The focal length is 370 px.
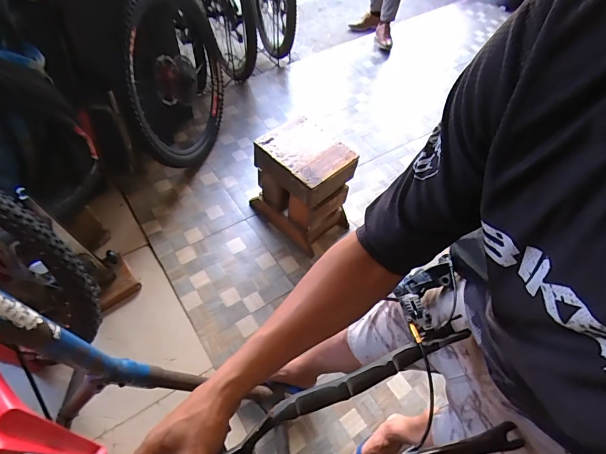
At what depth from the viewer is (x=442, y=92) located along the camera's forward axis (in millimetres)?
2488

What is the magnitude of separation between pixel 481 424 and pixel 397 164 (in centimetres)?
151.8

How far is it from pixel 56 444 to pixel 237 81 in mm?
1999

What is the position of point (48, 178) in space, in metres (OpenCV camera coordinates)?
(-0.884, -0.169, 1.278)

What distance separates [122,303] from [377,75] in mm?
2012

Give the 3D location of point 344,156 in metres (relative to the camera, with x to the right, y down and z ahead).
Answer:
(0.154, -0.258, 1.347)

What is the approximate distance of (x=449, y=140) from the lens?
0.315 meters

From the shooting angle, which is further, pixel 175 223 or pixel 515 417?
pixel 175 223

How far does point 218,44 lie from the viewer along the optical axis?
2.515m

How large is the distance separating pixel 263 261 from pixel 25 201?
0.820 metres

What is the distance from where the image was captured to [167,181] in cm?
170.3

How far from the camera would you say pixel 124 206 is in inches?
64.71

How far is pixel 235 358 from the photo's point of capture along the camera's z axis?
405 mm

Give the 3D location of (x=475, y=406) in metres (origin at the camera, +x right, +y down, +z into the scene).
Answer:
(0.272, 0.282, 0.578)

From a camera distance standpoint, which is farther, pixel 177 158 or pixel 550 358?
pixel 177 158

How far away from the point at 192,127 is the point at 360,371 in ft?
5.638

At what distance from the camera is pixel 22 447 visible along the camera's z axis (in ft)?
2.587

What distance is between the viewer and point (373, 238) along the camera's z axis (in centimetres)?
40.1

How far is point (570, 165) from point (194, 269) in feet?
4.600

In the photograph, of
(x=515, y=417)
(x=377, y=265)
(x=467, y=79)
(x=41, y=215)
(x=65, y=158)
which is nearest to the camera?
(x=467, y=79)

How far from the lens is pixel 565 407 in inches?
13.70

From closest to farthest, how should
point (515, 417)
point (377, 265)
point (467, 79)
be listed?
point (467, 79), point (377, 265), point (515, 417)
